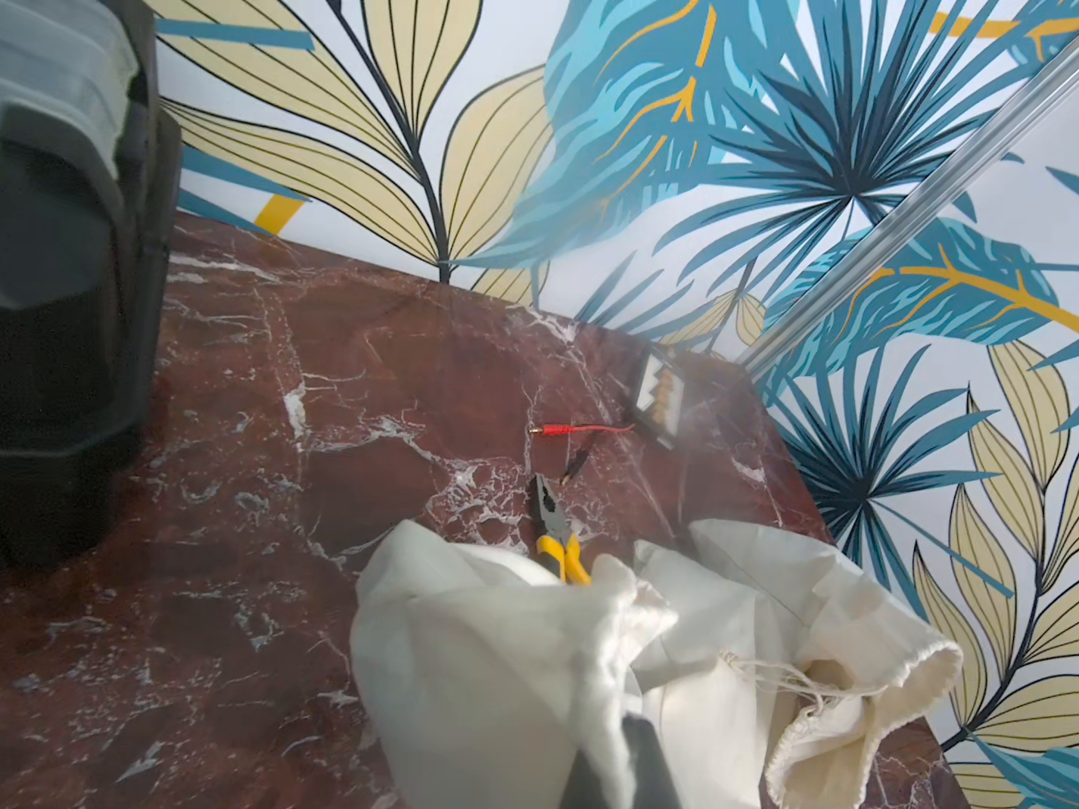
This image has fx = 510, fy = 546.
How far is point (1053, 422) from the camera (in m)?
0.589
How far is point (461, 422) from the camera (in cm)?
42.8
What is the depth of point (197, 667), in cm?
25.0
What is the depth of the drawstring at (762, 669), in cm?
30.5
